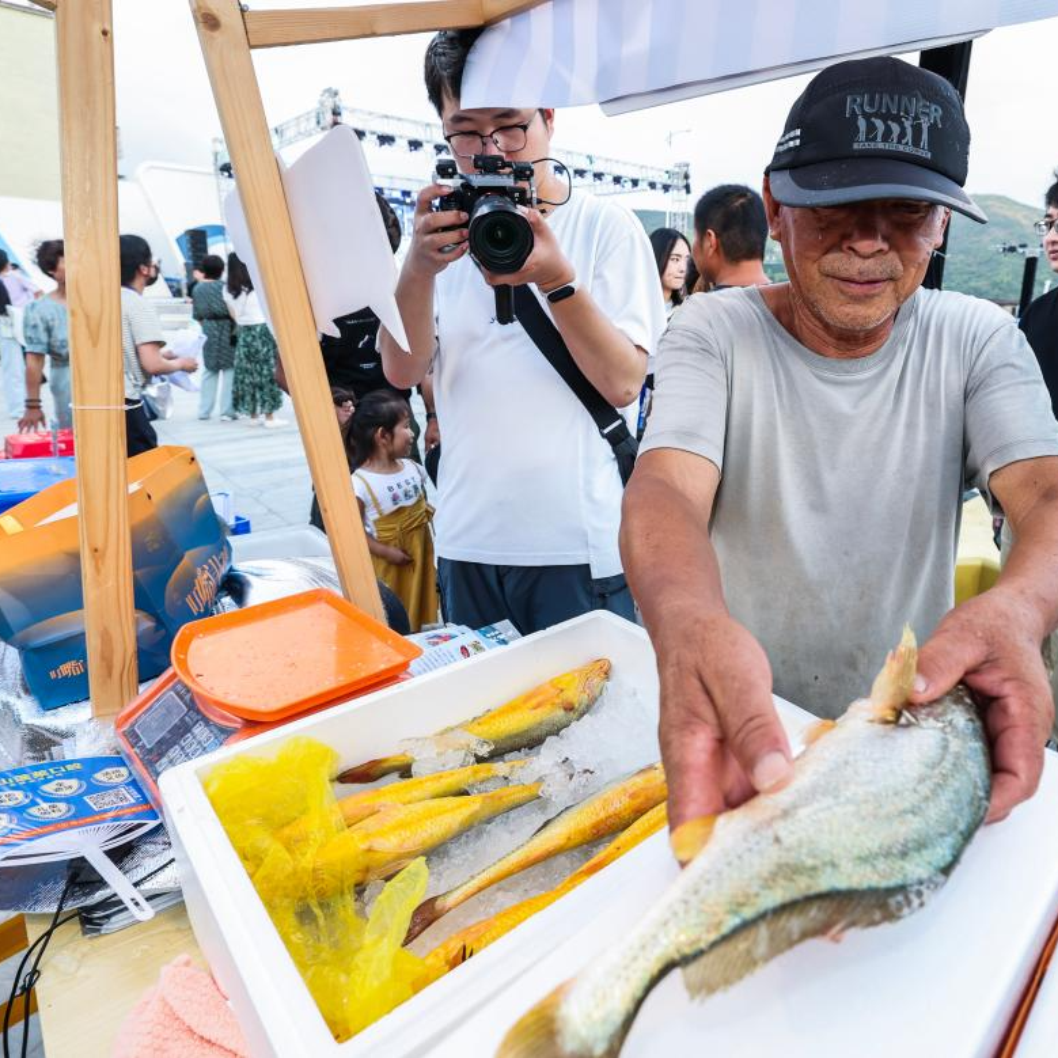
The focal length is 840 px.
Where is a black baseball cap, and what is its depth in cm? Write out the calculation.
Position in the image: (873, 139)
Edges: (778, 141), (969, 136)
Span in the image = sqrt((969 - 778)^2 + (141 - 136)^2) = 191 px
Actual span ≈ 18.4 cm
Distance = focal length * actual span / span in the image = 840 * 18.4 / 191 = 80.9 cm
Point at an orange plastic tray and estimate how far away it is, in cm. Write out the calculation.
Position in the image: (287, 655)
Edges: (175, 666), (417, 647)
Span in the image = sqrt((417 - 175)^2 + (666 - 647)^2) = 243 px
Actual span ≈ 25.6 cm
Distance = focal length * actual span / span in the image = 840 * 25.6 / 243 = 88.5 cm
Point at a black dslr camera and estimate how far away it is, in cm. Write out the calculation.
Position in the image: (492, 209)
Edges: (474, 155), (514, 272)
Span in the image = sqrt((514 - 474)^2 + (272 - 155)^2) = 124 px
Actual span ≈ 15.3 cm
Distance = focal length * actual span / span in the image = 840 * 15.3 / 124 = 103.6 cm
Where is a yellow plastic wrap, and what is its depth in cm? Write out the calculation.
Position in the image: (289, 894)
Edges: (250, 758), (387, 1011)
Span in the image = sqrt((387 - 250)^2 + (1011 - 758)^2) = 288 px
Actual span ≈ 22.7 cm
Distance = focal length * actual span / span in the image = 840 * 22.7 / 288 = 66.2 cm
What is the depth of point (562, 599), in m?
1.303
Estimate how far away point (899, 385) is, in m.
0.963
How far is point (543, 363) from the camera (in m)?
1.250
